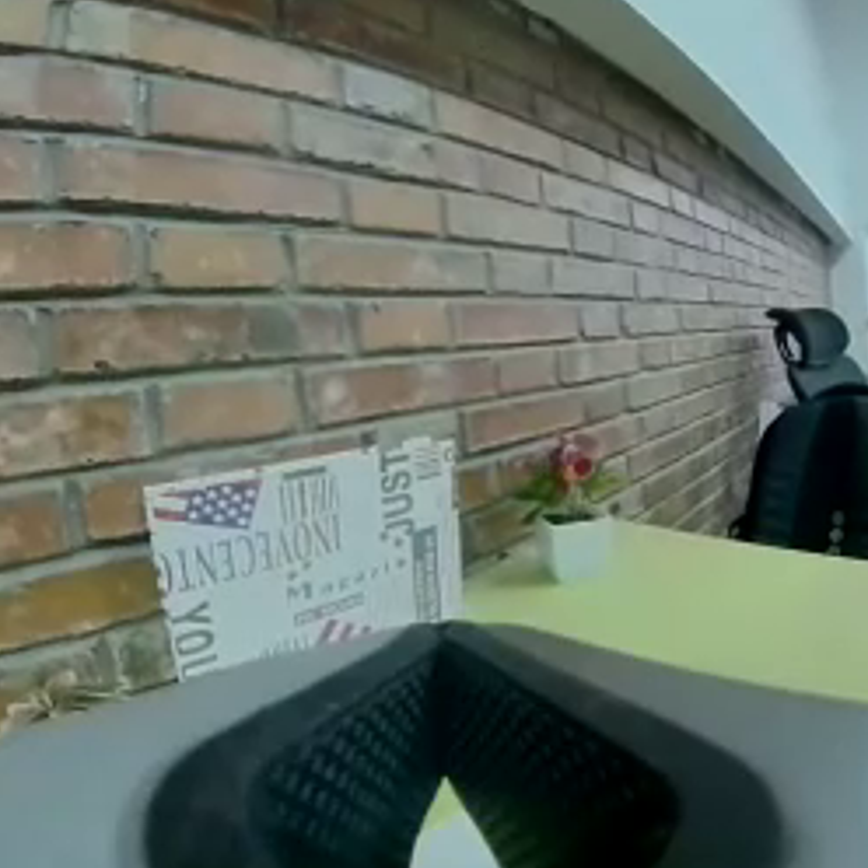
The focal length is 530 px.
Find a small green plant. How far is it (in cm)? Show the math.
Pixel: (575, 484)
Edges: (541, 520), (598, 458)
Size in the image = sqrt((598 - 541)**2 + (520 - 458)**2) = 84 px
True size ~ 8.6 cm
Distance from the camera = focal length * true size / size in the image = 530 * 8.6 / 84 = 54.3 cm
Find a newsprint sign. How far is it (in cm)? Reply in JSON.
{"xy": [313, 551], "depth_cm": 38.4}
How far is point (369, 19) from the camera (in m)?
0.478
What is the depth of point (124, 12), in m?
0.327
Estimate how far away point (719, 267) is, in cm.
112.1
